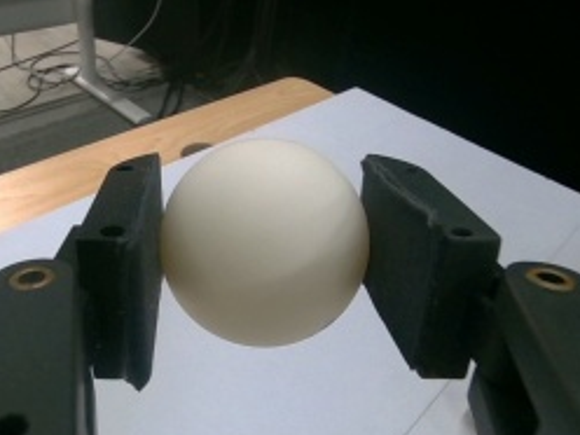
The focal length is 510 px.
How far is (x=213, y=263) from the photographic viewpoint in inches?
3.76

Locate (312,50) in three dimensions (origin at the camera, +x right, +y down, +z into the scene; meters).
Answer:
(0.064, -0.535, 1.673)

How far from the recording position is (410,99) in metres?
1.456

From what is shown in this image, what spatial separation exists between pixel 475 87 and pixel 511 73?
0.300ft

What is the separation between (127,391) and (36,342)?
0.247 m

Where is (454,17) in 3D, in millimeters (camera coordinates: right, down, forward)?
(390, -481, 1298)

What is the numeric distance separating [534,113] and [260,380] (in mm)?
1103

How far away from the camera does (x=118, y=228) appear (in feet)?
0.267

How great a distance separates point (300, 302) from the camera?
0.099 metres

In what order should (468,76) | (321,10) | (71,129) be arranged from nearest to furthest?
(468,76) < (321,10) < (71,129)

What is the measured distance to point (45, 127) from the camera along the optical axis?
180.8 centimetres

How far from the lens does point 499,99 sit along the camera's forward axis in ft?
4.134

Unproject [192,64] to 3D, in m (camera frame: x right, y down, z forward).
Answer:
(-0.391, -0.610, 2.018)

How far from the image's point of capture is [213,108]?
635 millimetres

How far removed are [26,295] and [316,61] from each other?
5.543 ft

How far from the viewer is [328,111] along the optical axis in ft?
2.065

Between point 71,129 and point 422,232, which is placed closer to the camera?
point 422,232

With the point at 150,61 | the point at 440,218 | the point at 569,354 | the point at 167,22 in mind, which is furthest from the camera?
the point at 150,61

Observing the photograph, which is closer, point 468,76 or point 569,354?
point 569,354

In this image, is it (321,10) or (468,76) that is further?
(321,10)

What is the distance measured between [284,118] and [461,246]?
1.739 feet

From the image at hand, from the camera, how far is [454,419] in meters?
0.315

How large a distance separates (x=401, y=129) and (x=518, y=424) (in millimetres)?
565
